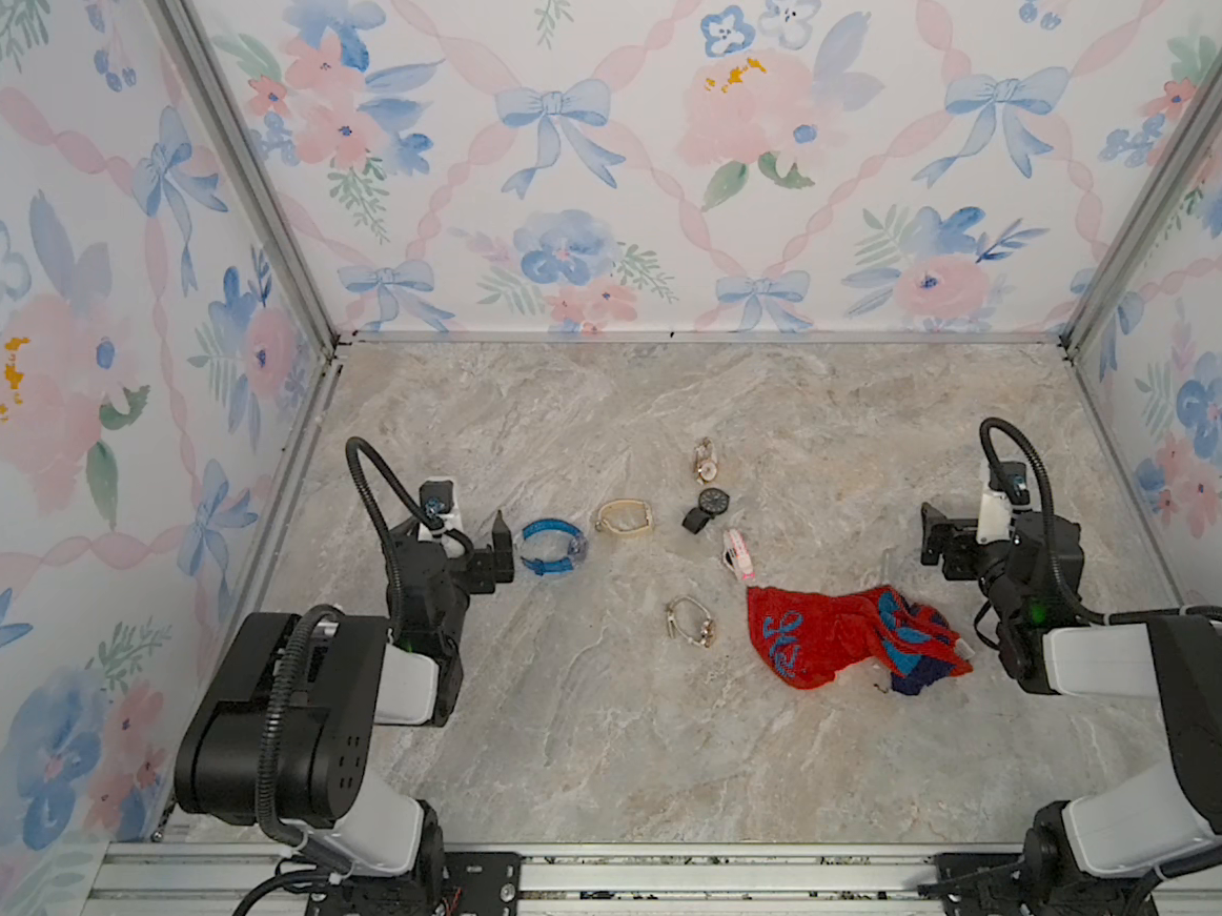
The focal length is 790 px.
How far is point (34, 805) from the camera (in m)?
0.69
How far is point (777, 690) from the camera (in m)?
0.89
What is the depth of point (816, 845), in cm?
79.5
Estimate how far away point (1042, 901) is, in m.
0.69
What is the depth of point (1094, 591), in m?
0.97
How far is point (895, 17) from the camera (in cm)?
89.5
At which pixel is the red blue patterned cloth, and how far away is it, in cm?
(813, 638), 90.8 cm
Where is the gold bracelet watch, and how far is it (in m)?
(688, 617), 0.937 m
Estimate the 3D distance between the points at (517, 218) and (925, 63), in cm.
56.3
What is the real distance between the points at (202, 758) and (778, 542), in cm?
69.7
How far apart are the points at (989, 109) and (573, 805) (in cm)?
95.2
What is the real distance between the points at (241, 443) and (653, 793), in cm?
70.6
